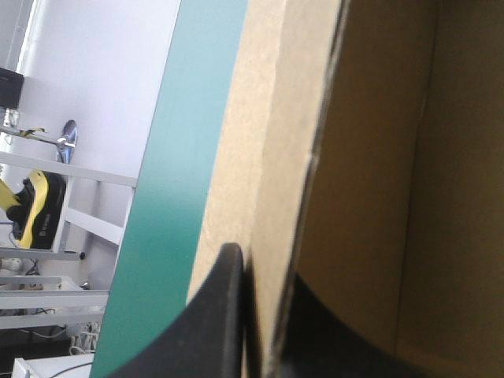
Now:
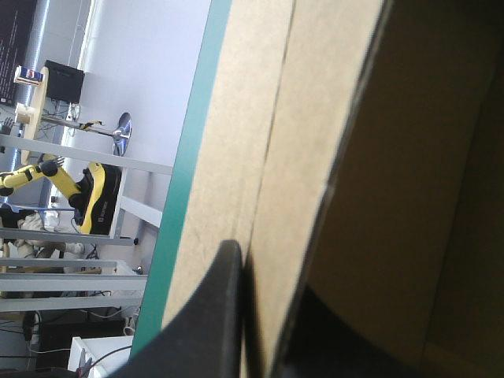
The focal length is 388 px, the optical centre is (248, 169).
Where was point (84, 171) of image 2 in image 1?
[24, 181]
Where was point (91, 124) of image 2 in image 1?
[33, 131]
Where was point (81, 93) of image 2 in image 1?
[20, 98]
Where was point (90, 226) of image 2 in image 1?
[31, 240]
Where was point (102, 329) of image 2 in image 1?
[45, 349]
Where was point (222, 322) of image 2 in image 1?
on the gripper
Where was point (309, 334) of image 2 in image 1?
on the gripper
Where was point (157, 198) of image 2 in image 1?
[106, 209]
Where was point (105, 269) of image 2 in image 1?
[48, 286]
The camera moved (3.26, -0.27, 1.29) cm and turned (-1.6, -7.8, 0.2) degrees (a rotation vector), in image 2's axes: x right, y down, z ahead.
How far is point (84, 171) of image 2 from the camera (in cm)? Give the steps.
Same point in image 1: (24, 181)
Lens distortion: small
Without the rotation = (24, 181) rotated by (1.6, 7.8, -0.2) degrees = (90, 170)
Disparity in x = 90 - 84 = 6 px, too small to triangulate
Depth by eye ≈ 215.4 cm
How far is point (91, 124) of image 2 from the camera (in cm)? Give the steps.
Same point in image 1: (33, 131)
Lens distortion: small
Without the rotation = (33, 131) rotated by (1.6, 7.8, -0.2) degrees = (97, 123)
Disparity in x = 97 - 91 = 6 px, too small to triangulate
Depth by eye ≈ 247.6 cm
